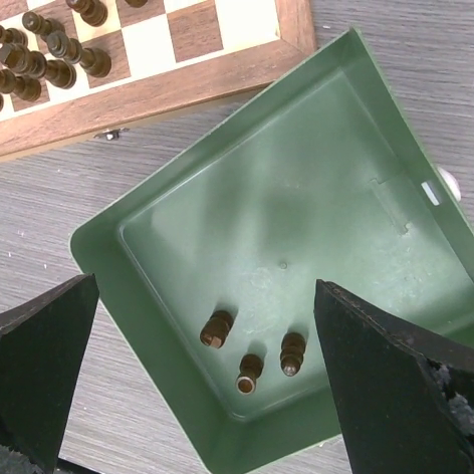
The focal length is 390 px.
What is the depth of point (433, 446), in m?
0.07
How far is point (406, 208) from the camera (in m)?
0.24
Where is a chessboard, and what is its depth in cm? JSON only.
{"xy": [185, 55], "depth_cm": 23.8}
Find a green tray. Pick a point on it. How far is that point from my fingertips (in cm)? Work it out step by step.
Where the fingertips would meet: at (202, 288), depth ≈ 14.9 cm
Green tray: at (314, 185), depth ≈ 25.5 cm
Ahead = object depth - fingertip depth = 25.5 - 14.9 = 10.6 cm
Right of the fingertips ≈ 7.1 cm
Down from the fingertips ≈ -5.4 cm
Straight-line distance = √(ahead² + right² + down²) = √(10.6² + 7.1² + (-5.4)²) = 13.9 cm
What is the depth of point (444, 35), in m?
0.23
